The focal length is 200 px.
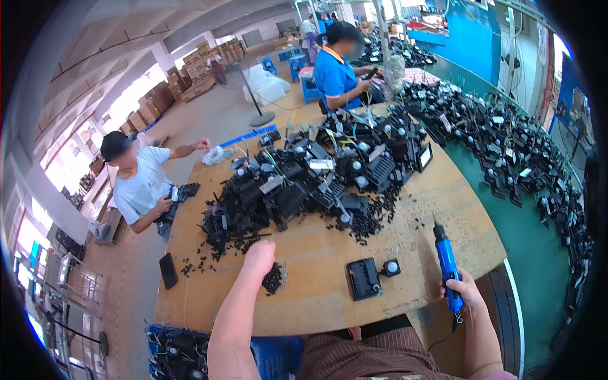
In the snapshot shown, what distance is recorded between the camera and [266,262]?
17.87 inches

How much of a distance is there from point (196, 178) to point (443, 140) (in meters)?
1.24

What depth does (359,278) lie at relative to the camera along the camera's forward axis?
1.469 feet

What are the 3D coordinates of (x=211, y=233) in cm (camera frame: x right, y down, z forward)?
(-31.8, 13.9, 62.3)

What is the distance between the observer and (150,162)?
3.030ft

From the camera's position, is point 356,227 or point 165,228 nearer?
point 356,227

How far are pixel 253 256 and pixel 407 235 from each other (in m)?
0.43

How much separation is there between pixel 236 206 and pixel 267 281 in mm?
284

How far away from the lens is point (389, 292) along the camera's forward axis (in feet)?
1.36

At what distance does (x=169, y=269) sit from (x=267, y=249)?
0.48 metres

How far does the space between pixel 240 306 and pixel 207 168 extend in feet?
2.75

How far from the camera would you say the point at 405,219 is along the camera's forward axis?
0.53 meters

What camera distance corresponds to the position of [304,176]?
2.110ft

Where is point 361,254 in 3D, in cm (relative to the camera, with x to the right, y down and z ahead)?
(16.4, 17.0, 50.6)

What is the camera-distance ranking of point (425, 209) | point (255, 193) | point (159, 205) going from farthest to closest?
1. point (159, 205)
2. point (255, 193)
3. point (425, 209)

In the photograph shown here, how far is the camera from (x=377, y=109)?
2.892ft

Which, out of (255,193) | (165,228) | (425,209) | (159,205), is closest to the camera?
(425,209)

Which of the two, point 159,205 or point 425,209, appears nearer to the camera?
point 425,209

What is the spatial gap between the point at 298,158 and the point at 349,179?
7.54 inches

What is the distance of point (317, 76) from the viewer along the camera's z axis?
104.3cm

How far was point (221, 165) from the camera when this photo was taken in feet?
3.15

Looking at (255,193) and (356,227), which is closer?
(356,227)

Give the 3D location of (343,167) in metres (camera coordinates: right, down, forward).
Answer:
(0.138, -0.088, 0.641)
